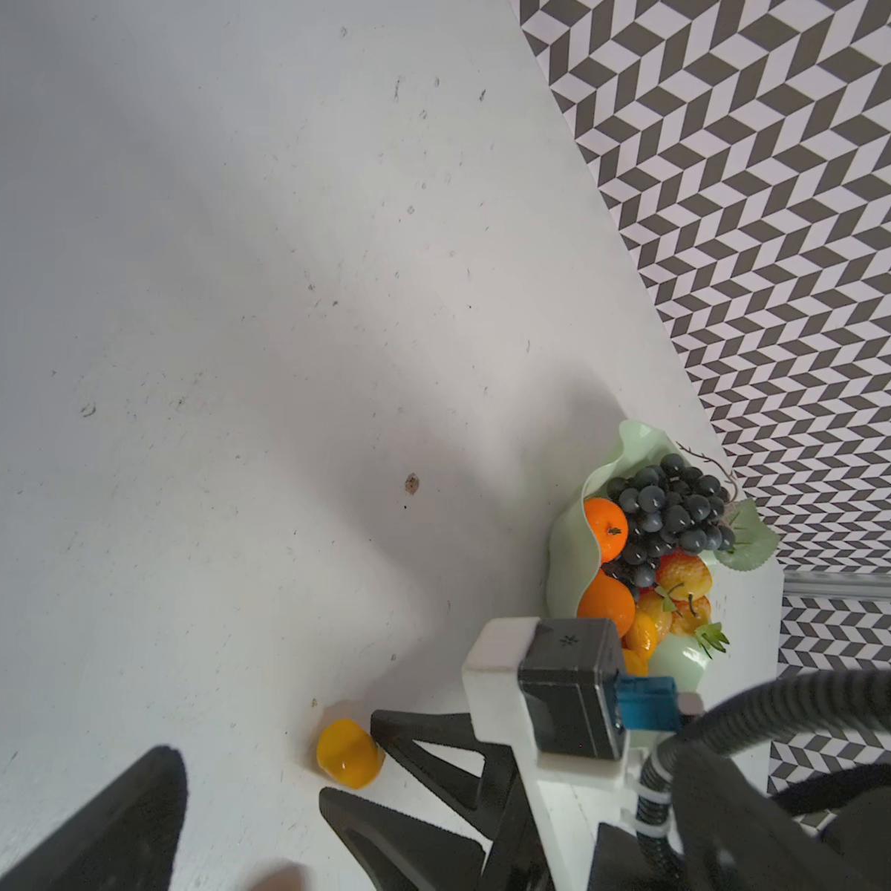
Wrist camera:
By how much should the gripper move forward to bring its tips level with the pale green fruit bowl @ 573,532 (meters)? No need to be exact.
0.22 m forward.
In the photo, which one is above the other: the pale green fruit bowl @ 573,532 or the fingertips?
The pale green fruit bowl @ 573,532.
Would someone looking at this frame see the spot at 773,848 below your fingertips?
Yes.
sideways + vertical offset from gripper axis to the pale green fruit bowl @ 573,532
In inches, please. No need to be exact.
5 in to the right / 4 in down.
